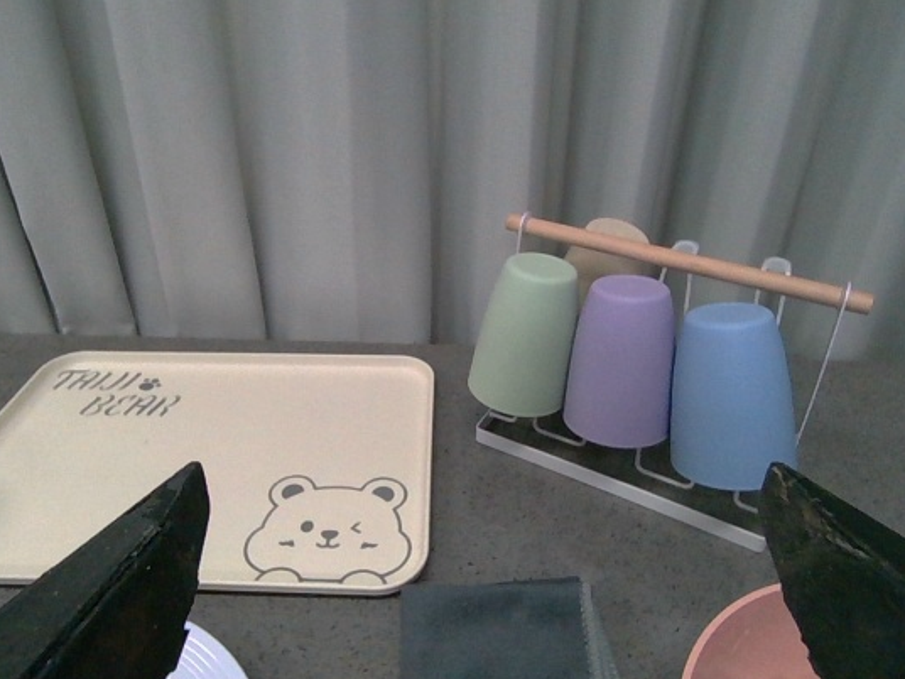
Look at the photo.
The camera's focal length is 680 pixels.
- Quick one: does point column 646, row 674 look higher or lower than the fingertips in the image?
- lower
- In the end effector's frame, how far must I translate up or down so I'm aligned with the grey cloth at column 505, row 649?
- 0.286 meters down
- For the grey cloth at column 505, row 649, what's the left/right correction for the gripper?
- 0.044 meters to the right
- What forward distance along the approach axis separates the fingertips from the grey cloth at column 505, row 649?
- 0.168 meters
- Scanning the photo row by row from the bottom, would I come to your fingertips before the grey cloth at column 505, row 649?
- no
